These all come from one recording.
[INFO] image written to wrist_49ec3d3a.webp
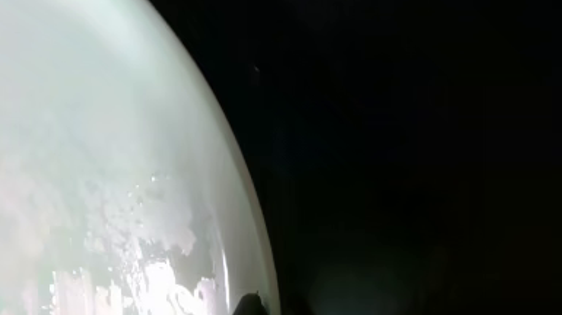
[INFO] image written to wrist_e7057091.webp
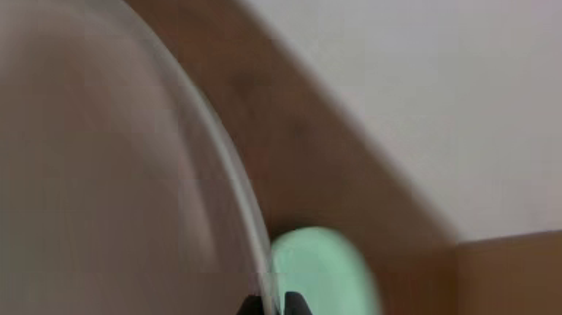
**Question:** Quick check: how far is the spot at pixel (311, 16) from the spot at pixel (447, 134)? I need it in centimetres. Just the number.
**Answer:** 23.2

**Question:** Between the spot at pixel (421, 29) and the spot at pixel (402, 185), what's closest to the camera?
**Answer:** spot at pixel (421, 29)

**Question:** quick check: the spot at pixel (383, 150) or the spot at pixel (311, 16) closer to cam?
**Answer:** spot at pixel (311, 16)

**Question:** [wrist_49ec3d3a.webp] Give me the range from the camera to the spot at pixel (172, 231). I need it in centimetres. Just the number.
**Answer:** 11.1

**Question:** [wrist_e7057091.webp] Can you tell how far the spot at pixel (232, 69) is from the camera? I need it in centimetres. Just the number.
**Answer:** 41.6

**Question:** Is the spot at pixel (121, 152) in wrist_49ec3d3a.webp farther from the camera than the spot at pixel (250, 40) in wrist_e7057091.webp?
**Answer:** No.

